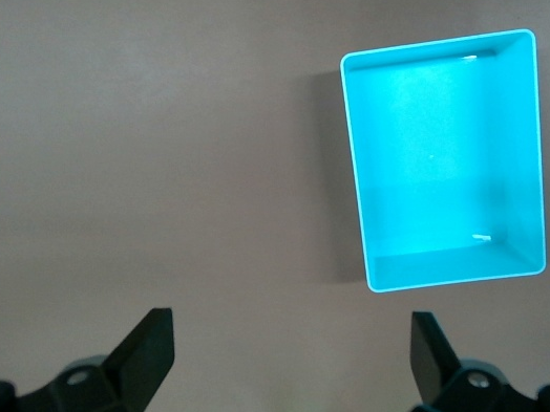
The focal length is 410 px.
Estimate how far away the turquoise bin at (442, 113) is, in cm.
56.3
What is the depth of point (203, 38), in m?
0.61
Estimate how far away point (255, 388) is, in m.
0.70
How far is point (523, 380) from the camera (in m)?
0.68
